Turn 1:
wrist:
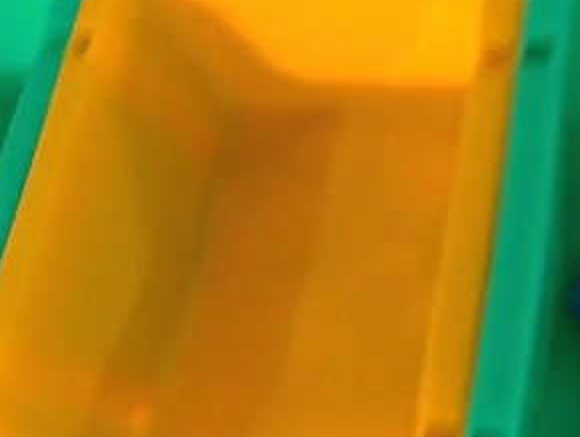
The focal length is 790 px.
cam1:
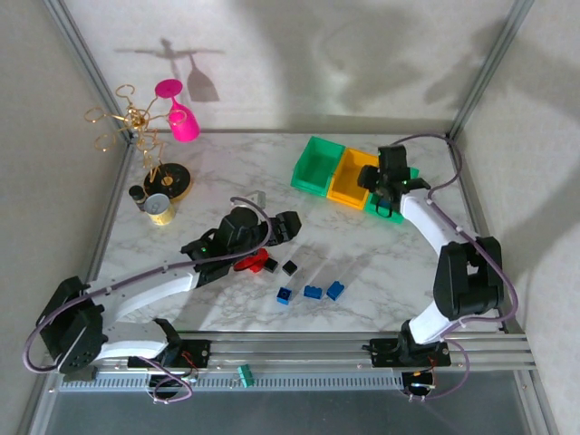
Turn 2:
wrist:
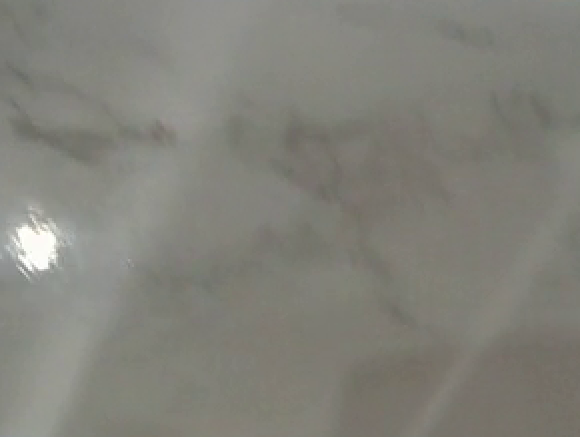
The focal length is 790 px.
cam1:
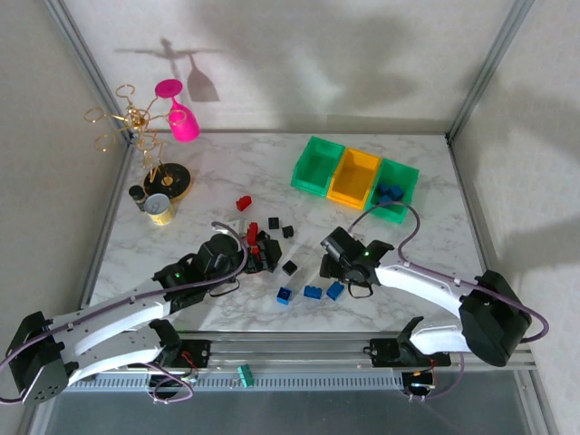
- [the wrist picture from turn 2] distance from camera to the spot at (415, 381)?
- It's about 128 mm away.
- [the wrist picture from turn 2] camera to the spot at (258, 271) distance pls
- It's 133 mm away.
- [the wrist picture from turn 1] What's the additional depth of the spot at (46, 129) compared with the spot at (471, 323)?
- That's about 55 mm.
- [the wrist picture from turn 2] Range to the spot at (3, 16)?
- Depth: 141 mm.
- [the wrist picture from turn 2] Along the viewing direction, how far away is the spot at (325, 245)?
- 130 mm from the camera.
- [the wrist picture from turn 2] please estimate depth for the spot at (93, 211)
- Roughly 140 mm from the viewpoint.
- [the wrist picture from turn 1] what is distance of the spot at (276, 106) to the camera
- The camera is 282 mm from the spot at (276, 106).
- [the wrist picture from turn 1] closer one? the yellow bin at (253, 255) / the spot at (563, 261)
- It looks like the spot at (563, 261) is nearer.
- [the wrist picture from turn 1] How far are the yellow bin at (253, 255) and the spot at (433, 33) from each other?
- Straight line: 94 mm.
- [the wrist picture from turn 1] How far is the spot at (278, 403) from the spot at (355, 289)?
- roughly 43 mm
